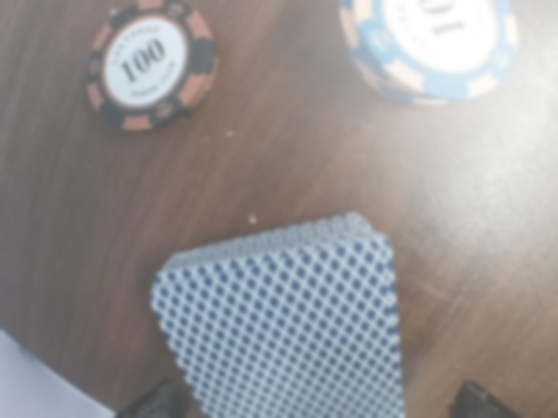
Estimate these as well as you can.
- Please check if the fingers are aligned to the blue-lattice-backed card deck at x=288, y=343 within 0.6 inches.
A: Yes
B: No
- B
